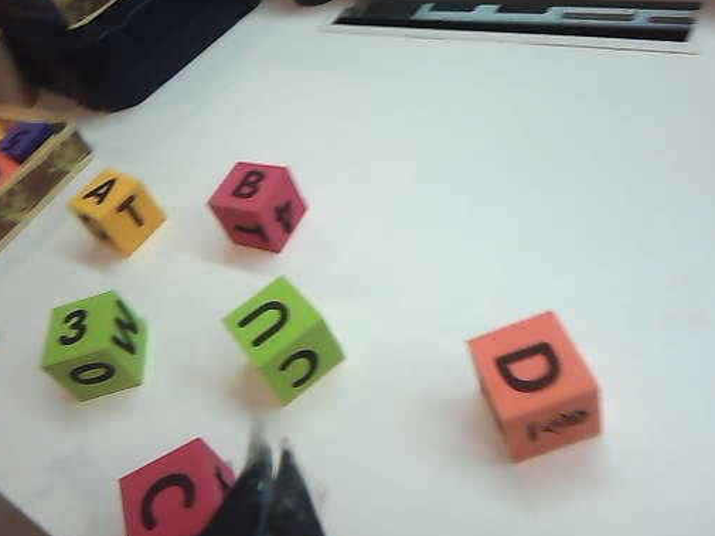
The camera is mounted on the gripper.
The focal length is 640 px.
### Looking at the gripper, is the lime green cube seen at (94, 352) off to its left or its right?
left

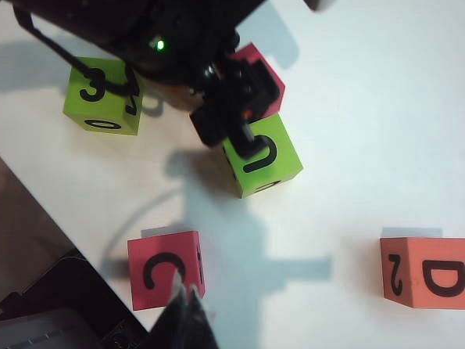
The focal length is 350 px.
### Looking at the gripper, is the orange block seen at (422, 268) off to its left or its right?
right

